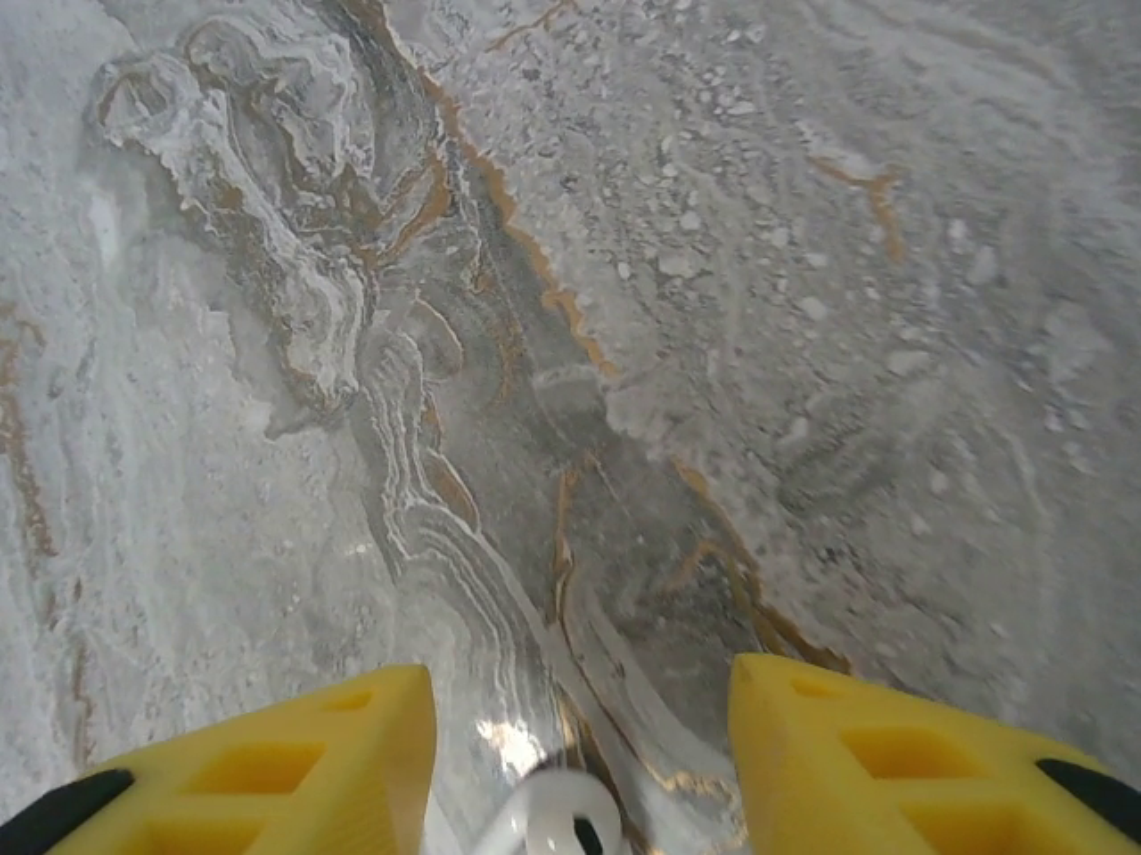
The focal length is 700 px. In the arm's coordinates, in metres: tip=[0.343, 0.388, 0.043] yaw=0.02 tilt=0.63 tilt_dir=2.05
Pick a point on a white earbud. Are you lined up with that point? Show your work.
White earbud: pixel (560, 823)
Spot straight below the gripper: (622, 657)
Offset right in the picture ≈ -0.006 m
Offset up in the picture ≈ -0.022 m
Picture right, in the arm's axes = (cos(yaw), sin(yaw)) = (cos(0.02), sin(0.02)) = (1.000, 0.020)
Picture up, in the arm's axes = (-sin(yaw), cos(yaw)) = (-0.020, 1.000)
Move = offset right × picture right + offset up × picture up = -0.006 × (1.000, 0.020) + (-0.022) × (-0.020, 1.000) = (-0.006, -0.022) m
Target = tip + move = (0.343, 0.388) + (-0.006, -0.022) = (0.337, 0.366) m
Distance to move = √((-0.006)² + (-0.022)²) = 0.023 m
Lined up (within 0.02 m)? 0.023 ≥ 0.02, so no
